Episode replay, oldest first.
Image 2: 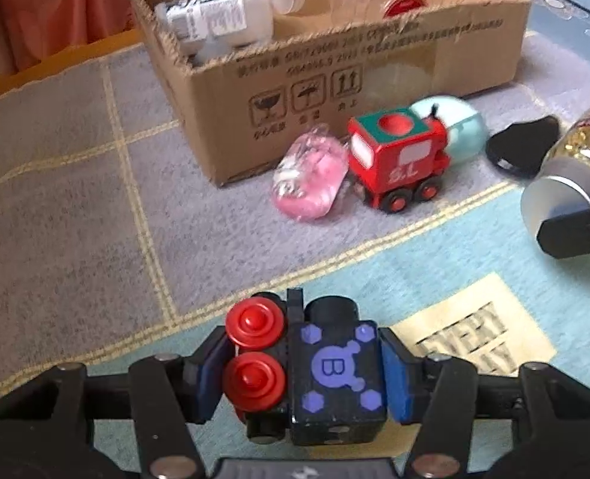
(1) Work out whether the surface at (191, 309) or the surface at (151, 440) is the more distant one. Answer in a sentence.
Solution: Between the surface at (191, 309) and the surface at (151, 440), the greater distance from the camera belongs to the surface at (191, 309).
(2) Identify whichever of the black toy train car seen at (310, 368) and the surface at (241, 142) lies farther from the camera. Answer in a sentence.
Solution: Of the black toy train car seen at (310, 368) and the surface at (241, 142), the more remote from the camera is the surface at (241, 142).
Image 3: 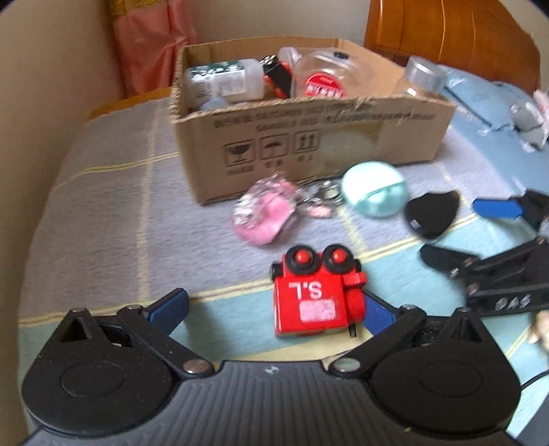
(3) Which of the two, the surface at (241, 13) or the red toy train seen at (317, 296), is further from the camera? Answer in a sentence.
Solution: Out of the surface at (241, 13) and the red toy train seen at (317, 296), the one further from the camera is the surface at (241, 13).
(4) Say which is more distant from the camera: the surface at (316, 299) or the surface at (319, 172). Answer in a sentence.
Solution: Between the surface at (316, 299) and the surface at (319, 172), the greater distance from the camera belongs to the surface at (319, 172).
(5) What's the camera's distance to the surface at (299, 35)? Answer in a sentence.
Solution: From the lens, the surface at (299, 35) is about 808mm away.
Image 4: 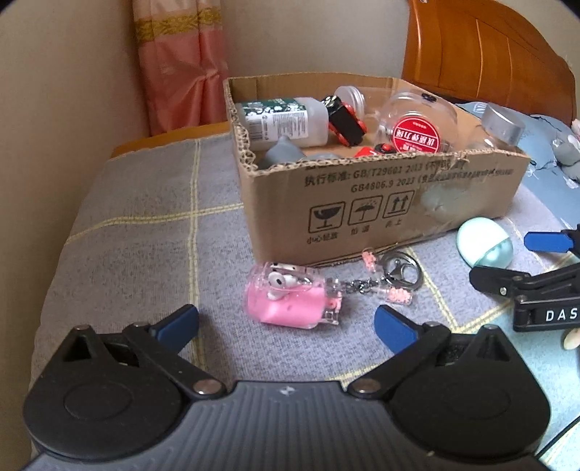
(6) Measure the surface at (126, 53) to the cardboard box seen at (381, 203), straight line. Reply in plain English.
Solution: Straight-line distance, the surface at (126, 53) to the cardboard box seen at (381, 203): 657mm.
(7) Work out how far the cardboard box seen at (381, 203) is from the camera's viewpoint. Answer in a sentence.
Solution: The cardboard box seen at (381, 203) is at a depth of 145mm.
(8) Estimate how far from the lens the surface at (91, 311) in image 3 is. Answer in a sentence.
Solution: The surface at (91, 311) in image 3 sits 136mm from the camera.
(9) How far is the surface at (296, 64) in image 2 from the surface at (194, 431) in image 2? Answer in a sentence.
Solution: The distance separating the surface at (296, 64) in image 2 and the surface at (194, 431) in image 2 is roughly 174mm.
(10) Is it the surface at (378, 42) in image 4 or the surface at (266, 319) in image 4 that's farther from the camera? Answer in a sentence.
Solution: Comparing the surface at (266, 319) in image 4 and the surface at (378, 42) in image 4, the more distant object is the surface at (378, 42) in image 4.
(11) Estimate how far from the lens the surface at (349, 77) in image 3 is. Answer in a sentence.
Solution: Along the camera's viewing axis, the surface at (349, 77) in image 3 is 190mm out.
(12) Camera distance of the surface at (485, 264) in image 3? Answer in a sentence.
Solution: The surface at (485, 264) in image 3 appears at a camera distance of 107mm.
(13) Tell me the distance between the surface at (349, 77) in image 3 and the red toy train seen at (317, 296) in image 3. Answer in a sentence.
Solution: A straight line from the surface at (349, 77) in image 3 to the red toy train seen at (317, 296) in image 3 would be 187mm long.
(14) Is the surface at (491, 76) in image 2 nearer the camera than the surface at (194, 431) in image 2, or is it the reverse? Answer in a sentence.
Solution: Between the surface at (491, 76) in image 2 and the surface at (194, 431) in image 2, the lens is nearest to the surface at (194, 431) in image 2.
